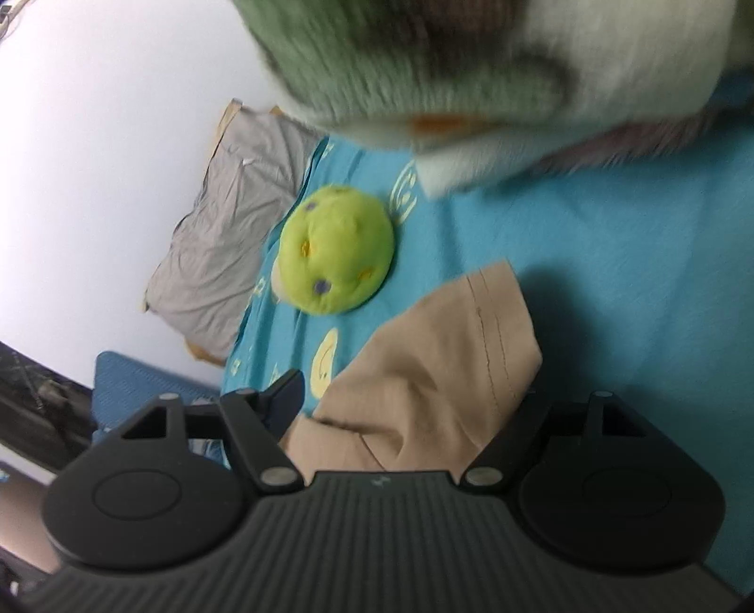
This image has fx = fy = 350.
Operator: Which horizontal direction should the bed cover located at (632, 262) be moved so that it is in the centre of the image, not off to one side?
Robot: left
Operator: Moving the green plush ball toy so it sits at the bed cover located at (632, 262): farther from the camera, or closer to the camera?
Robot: closer
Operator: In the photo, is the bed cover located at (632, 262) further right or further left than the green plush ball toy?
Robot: right
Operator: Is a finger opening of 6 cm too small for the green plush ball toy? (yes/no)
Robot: yes
